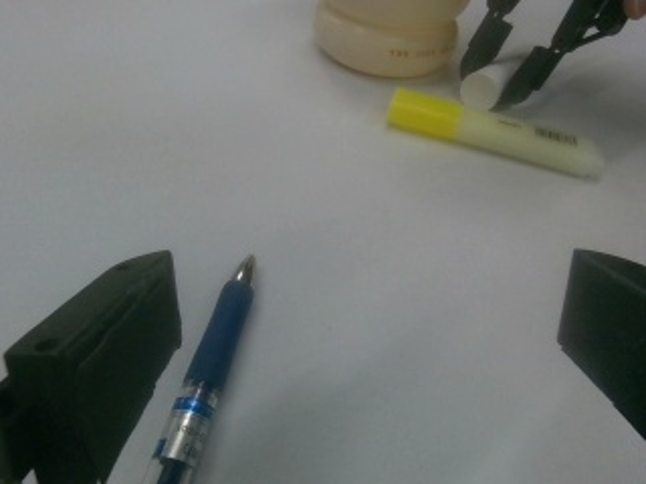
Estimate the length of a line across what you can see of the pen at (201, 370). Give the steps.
Physical size: about 1.2 cm
Opposite edges: (189, 366), (225, 379)
Size in the image = sqrt((225 - 189)^2 + (379 - 366)^2) = 38 px
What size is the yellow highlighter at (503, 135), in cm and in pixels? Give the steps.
Physical size: about 11.9 cm
Opposite edges: (390, 104), (602, 162)
Size in the image = sqrt((602 - 390)^2 + (162 - 104)^2) = 220 px
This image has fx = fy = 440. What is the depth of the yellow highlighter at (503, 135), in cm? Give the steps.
Distance from the camera = focal length * physical size / size in the image = 440 * 11.9 / 220 = 23.8 cm
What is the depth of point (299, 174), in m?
0.22
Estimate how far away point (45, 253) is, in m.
0.17
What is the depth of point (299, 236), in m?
0.19
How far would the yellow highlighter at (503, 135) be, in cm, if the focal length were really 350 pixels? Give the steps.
Distance from the camera = focal length * physical size / size in the image = 350 * 11.9 / 220 = 18.9 cm
